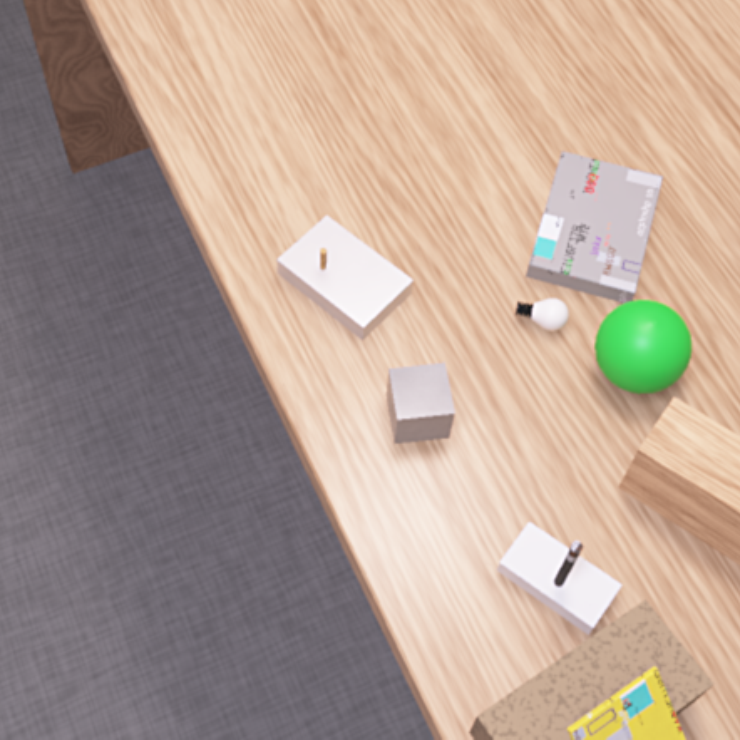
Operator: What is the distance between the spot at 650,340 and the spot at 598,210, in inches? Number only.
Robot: 6
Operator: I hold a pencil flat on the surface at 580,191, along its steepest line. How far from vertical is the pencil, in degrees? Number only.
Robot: 90
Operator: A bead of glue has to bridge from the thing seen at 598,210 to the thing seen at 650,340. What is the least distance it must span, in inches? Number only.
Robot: 1
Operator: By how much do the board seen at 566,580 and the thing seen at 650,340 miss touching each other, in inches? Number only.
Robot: 5
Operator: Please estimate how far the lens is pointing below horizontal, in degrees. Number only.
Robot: 61
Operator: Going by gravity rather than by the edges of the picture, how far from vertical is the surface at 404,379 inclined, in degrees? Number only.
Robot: 90
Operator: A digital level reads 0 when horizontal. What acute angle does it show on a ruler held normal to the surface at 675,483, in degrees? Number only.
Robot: 1
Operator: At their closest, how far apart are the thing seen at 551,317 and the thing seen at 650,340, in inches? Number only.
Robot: 1
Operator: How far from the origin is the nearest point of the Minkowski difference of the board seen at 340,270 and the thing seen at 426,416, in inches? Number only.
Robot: 2
